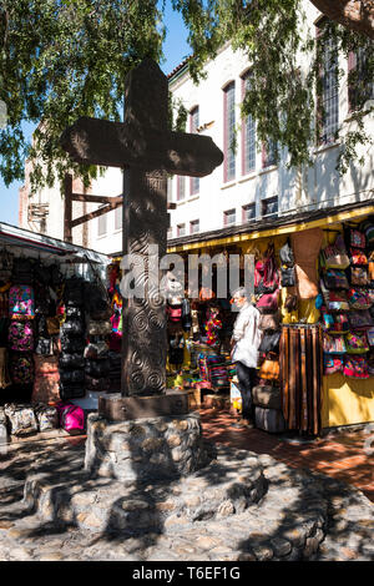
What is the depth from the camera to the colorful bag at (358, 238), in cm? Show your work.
Edges: (357, 229), (357, 248)
True size across the line of sight ≈ 30.7 cm
Size in pixels = 248 - 229 = 19 px
Focal length ≈ 490 px
Distance = focal length × true size / size in pixels = 490 × 30.7 / 19 = 791.7 cm
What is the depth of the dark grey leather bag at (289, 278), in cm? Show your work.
Edges: (287, 267), (287, 287)
True size across the line of sight ≈ 32.5 cm
Size in pixels = 287 - 267 = 20 px
Distance = focal length × true size / size in pixels = 490 × 32.5 / 20 = 796.2 cm
